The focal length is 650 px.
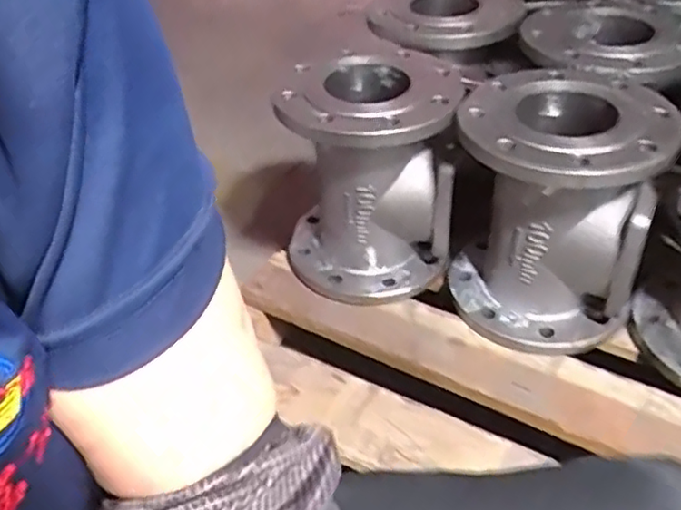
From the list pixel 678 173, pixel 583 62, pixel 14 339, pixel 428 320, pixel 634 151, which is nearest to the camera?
pixel 14 339

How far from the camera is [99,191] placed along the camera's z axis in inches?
7.34

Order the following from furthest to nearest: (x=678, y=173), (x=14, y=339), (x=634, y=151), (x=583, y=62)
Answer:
1. (x=678, y=173)
2. (x=583, y=62)
3. (x=634, y=151)
4. (x=14, y=339)

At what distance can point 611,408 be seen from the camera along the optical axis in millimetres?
670

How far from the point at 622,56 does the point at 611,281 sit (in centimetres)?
23.0

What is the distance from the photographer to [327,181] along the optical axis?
73.6 centimetres

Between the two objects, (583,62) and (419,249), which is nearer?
(583,62)

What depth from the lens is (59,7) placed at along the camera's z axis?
0.159 meters

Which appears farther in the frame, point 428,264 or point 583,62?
point 428,264

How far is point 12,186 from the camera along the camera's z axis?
168 mm

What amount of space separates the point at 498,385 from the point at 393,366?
118 millimetres

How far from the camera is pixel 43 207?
176mm

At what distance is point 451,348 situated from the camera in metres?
0.727

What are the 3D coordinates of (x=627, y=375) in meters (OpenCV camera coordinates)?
(0.310, 0.130, 0.698)

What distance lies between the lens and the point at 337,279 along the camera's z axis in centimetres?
80.3

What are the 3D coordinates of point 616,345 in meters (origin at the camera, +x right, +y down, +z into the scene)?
(0.308, 0.101, 0.722)

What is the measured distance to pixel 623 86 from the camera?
25.27 inches

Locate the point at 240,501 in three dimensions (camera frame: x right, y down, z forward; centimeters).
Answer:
(-4.0, 9.9, 25.8)

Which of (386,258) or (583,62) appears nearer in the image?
(583,62)

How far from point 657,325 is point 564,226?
18.4 cm

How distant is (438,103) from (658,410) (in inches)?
15.28
